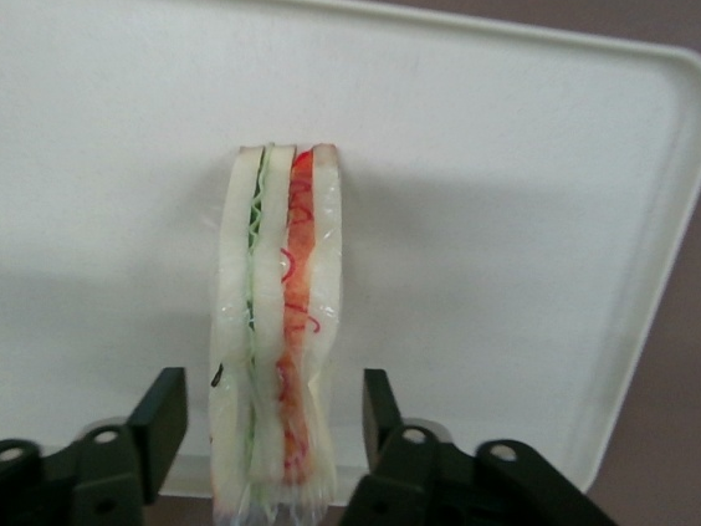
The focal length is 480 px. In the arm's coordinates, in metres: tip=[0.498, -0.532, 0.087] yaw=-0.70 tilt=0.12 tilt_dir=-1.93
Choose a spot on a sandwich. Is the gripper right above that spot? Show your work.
Sandwich: pixel (281, 325)
Spot straight below the gripper: (278, 362)
Offset right in the picture ≈ 0.002 m
Offset up in the picture ≈ 0.015 m
Picture right, in the arm's axes = (cos(yaw), sin(yaw)) = (cos(-0.70), sin(-0.70)) = (0.765, -0.644)
Picture up, in the arm's axes = (-sin(yaw), cos(yaw)) = (0.644, 0.765)
Move = offset right * picture right + offset up * picture up = 0.002 * (0.765, -0.644) + 0.015 * (0.644, 0.765) = (0.011, 0.010) m
Goal = tip + move = (0.498, -0.532) + (0.011, 0.010) = (0.509, -0.522) m
Length of the move = sqrt(0.011^2 + 0.010^2) = 0.015 m
Lined up (within 0.02 m)? 0.015 < 0.02, so yes
